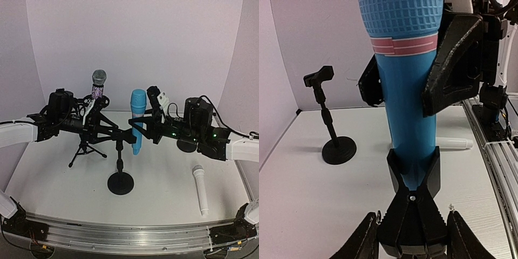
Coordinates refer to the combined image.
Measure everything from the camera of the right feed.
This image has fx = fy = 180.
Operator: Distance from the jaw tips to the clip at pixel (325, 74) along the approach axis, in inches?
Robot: The gripper's remaining advance to be level with the clip at pixel (325, 74) is 13.8 in.
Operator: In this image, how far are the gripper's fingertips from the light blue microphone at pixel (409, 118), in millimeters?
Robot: The straight-line distance between the gripper tips and the light blue microphone at pixel (409, 118) is 58 mm.
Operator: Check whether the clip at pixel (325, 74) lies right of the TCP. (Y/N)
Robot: N
